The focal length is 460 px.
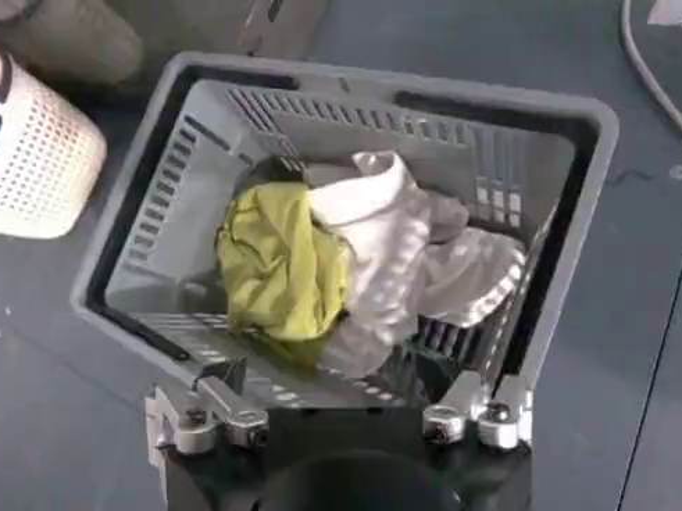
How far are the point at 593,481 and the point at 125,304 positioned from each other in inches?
16.82

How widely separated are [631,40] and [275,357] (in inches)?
16.46

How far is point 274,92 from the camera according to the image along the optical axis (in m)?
0.37

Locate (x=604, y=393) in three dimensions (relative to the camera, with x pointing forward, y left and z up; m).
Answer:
(0.363, -0.204, -0.107)

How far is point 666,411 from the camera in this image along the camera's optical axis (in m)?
0.35

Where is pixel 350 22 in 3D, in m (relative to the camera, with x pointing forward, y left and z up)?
(0.550, -0.011, 0.277)

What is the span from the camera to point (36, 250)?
26.26 inches

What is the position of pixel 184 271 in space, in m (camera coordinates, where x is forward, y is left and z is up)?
(0.475, 0.166, -0.017)

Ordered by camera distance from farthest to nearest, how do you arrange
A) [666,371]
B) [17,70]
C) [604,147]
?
[17,70], [666,371], [604,147]

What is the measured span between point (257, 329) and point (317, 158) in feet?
0.57

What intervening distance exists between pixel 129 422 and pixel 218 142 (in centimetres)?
34.9

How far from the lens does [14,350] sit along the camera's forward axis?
637 mm

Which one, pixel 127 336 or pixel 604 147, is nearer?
pixel 604 147

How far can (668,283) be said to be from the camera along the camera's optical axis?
365mm

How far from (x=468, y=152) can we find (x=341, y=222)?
0.367 ft

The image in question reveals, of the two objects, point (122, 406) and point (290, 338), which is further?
point (122, 406)

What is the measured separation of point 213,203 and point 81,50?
0.26 metres

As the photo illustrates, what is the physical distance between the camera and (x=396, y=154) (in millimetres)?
370

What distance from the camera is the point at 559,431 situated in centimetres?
36.9

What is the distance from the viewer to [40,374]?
606 mm

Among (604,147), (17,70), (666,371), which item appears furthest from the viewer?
(17,70)

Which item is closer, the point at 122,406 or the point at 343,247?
the point at 343,247

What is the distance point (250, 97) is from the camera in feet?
1.29
